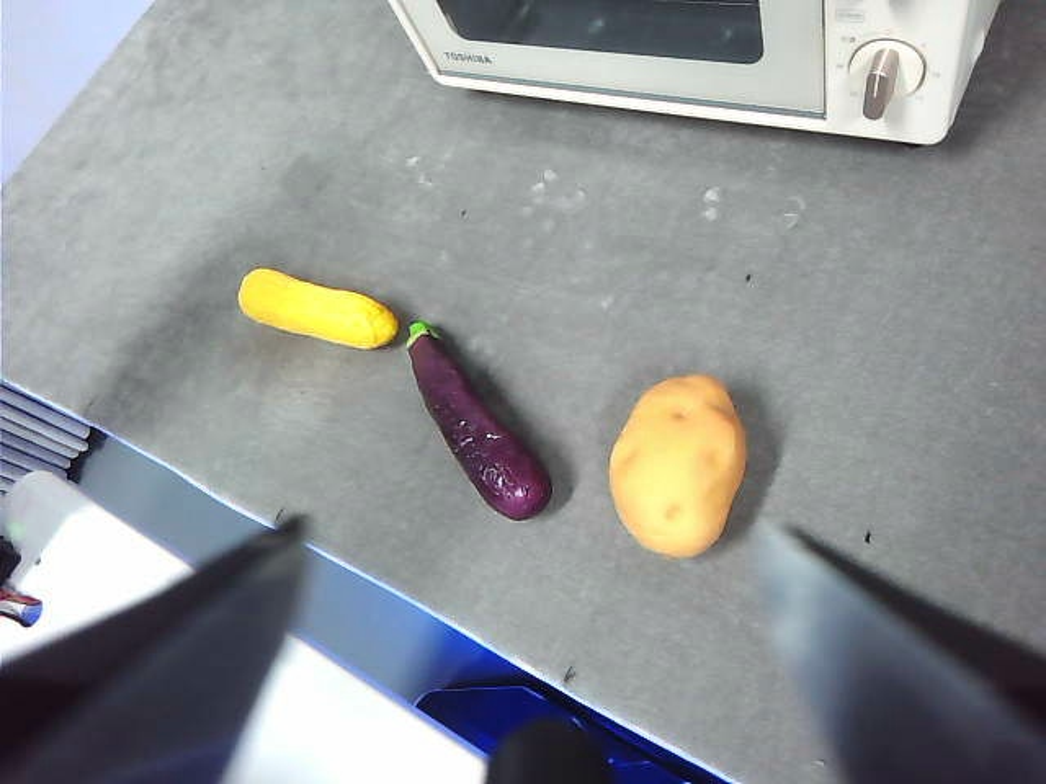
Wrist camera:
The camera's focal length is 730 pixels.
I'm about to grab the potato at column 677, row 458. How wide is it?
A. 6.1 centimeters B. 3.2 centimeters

A

